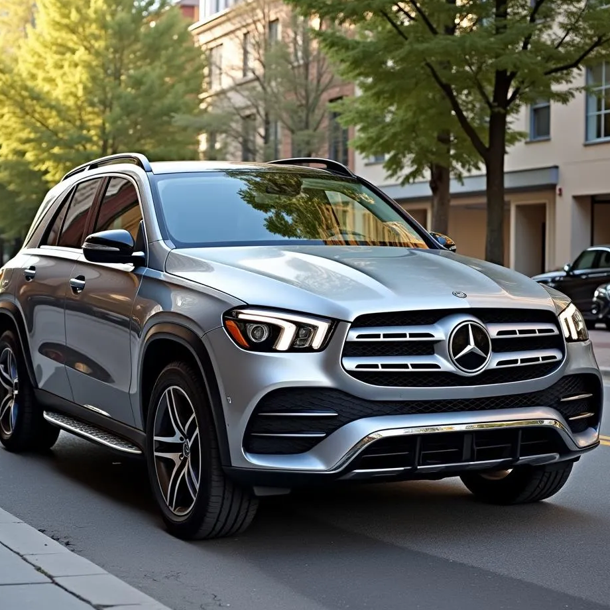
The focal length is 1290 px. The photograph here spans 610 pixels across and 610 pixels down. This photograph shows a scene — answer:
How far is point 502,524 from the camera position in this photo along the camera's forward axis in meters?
6.39

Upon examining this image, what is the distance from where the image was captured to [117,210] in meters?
7.36

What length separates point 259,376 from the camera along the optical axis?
5418mm

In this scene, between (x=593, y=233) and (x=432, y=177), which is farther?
(x=593, y=233)

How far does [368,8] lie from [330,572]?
16.8 m

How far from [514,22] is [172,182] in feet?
52.3

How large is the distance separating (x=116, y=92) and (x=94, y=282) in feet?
122

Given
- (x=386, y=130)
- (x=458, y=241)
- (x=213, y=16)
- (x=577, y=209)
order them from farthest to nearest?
(x=213, y=16), (x=458, y=241), (x=577, y=209), (x=386, y=130)

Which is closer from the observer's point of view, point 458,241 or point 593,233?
point 593,233

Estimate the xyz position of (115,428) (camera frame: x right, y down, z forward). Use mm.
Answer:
(-988, 645, 6742)

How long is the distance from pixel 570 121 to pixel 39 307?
2820 cm

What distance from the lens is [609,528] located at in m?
6.36

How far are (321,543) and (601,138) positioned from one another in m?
28.9

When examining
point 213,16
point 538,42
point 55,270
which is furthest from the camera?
point 213,16

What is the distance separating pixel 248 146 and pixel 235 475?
36218mm

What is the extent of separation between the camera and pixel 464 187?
3919 centimetres

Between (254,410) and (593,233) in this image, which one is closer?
(254,410)

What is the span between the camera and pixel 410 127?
25.7 metres

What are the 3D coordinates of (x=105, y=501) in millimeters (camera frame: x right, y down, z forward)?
(-1090, 1072, 7047)

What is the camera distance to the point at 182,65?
45476 mm

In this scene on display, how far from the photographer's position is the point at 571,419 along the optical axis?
6011 millimetres

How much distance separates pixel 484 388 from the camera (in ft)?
18.4

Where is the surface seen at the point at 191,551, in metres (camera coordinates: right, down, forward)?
(-0.51, 1.11, 5.80)
